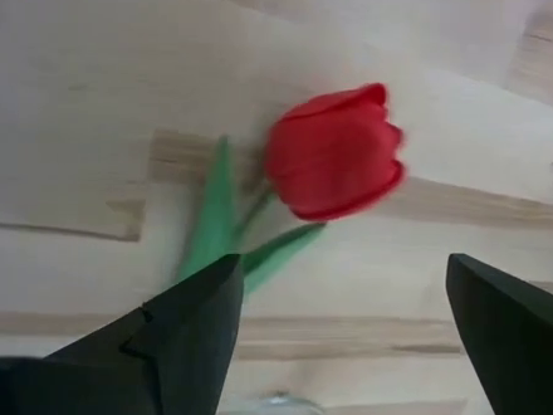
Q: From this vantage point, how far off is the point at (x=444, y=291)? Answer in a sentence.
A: The distance from the camera to the point at (x=444, y=291) is 7.9 in.
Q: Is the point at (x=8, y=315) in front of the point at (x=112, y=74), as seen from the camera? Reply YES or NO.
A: NO.
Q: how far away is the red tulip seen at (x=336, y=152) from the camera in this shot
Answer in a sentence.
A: Along the camera's viewing axis, the red tulip seen at (x=336, y=152) is 4.9 in out.
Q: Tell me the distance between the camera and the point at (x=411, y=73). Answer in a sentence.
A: Measured from the camera, the point at (x=411, y=73) is 5.9 in away.
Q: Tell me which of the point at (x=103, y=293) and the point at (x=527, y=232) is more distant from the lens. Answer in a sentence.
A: Given the point at (x=103, y=293) and the point at (x=527, y=232), the farther one from the lens is the point at (x=527, y=232).
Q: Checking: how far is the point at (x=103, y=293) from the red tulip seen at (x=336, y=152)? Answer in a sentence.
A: Measured point to point, the point at (x=103, y=293) and the red tulip seen at (x=336, y=152) are 4.1 in apart.
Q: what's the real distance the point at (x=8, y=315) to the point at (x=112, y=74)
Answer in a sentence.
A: Taking depth into account, the point at (x=8, y=315) and the point at (x=112, y=74) are 3.8 in apart.
